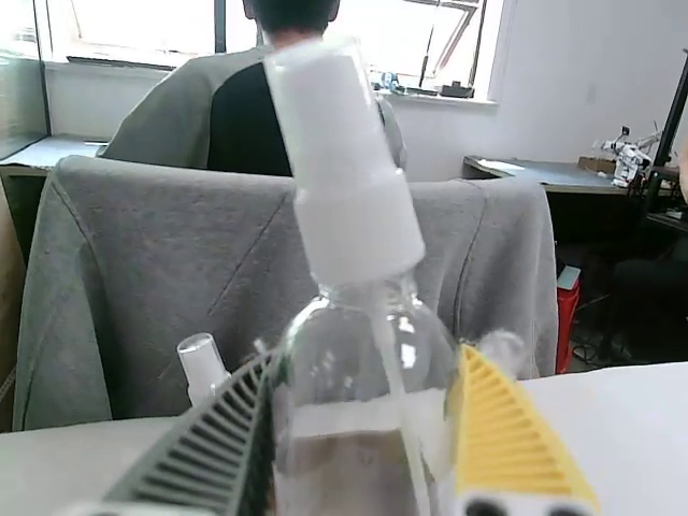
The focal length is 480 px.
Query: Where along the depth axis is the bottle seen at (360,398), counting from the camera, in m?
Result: Its depth is about 0.098 m.
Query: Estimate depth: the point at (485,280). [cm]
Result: I'd say 50.1 cm.
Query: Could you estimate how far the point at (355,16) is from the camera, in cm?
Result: Looks like 202.8 cm.
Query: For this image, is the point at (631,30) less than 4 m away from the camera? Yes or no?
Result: Yes.
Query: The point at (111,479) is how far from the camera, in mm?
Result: 337 mm, roughly.
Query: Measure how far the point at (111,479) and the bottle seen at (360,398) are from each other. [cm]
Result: 31.6 cm or so.
